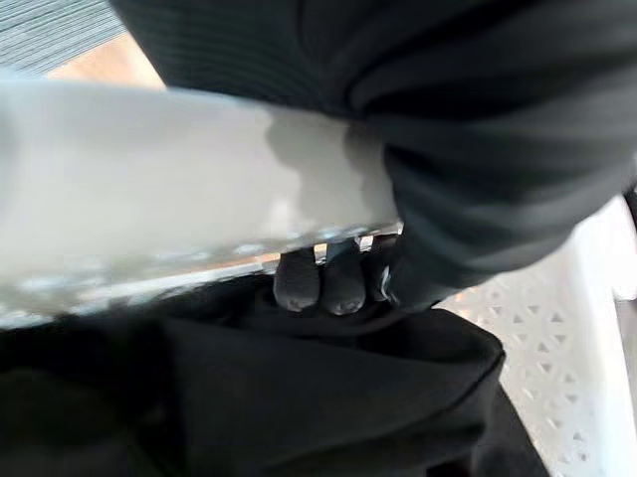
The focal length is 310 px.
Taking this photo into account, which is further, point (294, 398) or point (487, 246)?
point (294, 398)

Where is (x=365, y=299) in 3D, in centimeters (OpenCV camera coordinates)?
(1.5, 1.6, 11.3)

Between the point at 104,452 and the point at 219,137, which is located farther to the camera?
the point at 104,452

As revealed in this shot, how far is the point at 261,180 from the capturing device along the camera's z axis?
6.9 centimetres

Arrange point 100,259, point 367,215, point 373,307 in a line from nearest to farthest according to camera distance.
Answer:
point 100,259
point 367,215
point 373,307

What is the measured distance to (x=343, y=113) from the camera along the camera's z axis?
0.070 m

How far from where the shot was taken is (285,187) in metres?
0.072

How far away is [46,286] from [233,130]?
48 millimetres

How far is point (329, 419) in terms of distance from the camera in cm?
9.8

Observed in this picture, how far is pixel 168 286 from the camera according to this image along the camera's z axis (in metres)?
0.124

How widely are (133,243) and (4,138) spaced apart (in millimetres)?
24

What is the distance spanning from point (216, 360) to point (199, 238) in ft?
0.198

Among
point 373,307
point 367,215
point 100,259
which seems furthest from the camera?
point 373,307

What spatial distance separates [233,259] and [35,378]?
0.275ft

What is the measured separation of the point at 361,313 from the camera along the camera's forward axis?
11.5 centimetres

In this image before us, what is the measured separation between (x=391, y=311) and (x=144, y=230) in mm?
88

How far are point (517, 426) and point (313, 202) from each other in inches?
5.40

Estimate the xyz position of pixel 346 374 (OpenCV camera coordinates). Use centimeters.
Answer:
(0.7, 3.9, 10.3)

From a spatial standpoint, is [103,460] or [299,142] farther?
[103,460]

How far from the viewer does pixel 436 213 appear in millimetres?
64

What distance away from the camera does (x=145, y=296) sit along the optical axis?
0.122 meters

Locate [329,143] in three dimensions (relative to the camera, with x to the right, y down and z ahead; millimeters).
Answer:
(1, -27, 74)

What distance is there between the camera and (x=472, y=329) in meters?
0.120
